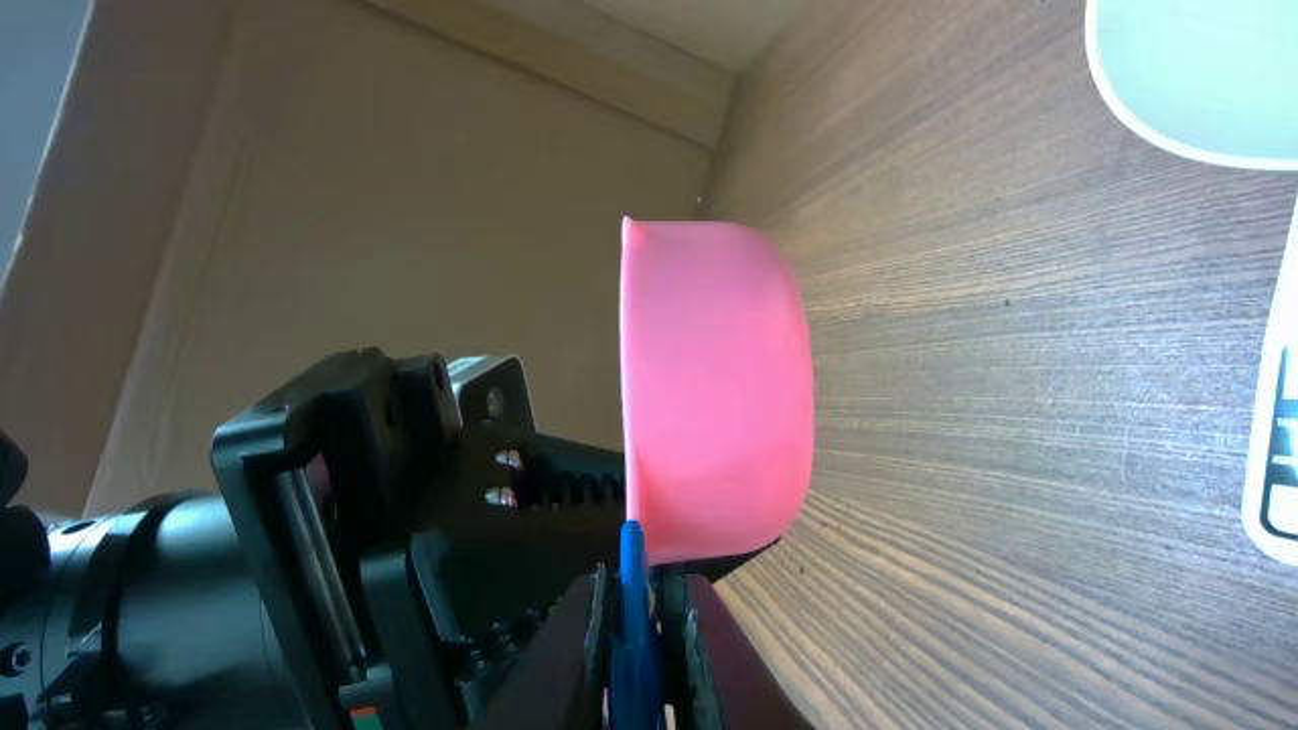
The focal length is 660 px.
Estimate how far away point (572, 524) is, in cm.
13.0
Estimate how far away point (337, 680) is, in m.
0.120
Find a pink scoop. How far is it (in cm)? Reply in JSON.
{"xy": [718, 388], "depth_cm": 10.4}
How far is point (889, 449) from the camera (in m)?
0.369
